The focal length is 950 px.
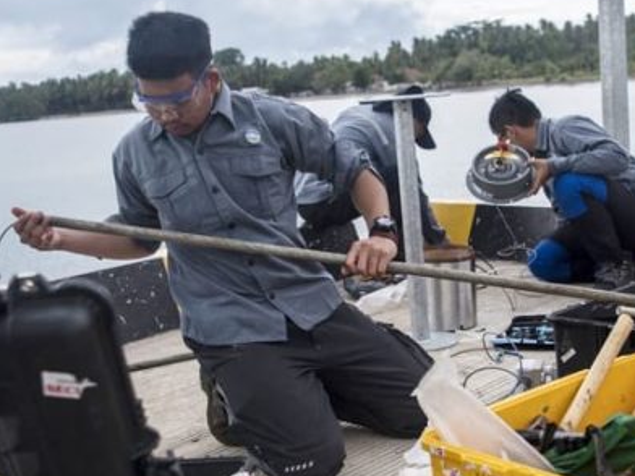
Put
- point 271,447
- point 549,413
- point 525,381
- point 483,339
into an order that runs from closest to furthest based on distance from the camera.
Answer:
point 549,413
point 271,447
point 525,381
point 483,339

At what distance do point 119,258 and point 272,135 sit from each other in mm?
714

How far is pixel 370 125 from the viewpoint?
18.2 ft

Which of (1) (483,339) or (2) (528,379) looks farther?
(1) (483,339)

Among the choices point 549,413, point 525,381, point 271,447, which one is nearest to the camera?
point 549,413

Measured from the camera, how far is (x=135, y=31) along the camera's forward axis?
3.07 metres

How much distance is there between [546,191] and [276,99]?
2.47m

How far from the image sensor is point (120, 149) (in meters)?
3.59

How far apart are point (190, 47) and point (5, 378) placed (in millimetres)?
1901

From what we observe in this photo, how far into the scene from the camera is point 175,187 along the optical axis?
338 cm

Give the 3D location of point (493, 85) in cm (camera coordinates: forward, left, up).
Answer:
(657, -124, 108)

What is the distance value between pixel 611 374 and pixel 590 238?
107 inches

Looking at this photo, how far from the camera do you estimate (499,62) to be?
23.8 ft

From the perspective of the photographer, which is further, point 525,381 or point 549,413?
point 525,381

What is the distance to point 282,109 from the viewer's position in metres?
3.53

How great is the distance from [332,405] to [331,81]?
3.24 metres

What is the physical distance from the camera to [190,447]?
377cm

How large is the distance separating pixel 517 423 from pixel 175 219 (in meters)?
1.46

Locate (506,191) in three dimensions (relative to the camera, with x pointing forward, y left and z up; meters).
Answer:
(5.27, -1.07, 0.26)

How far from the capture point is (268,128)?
136 inches

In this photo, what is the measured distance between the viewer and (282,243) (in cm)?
342

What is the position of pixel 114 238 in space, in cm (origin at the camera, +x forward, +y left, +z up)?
(342, 71, 0)

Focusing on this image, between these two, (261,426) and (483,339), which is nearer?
(261,426)
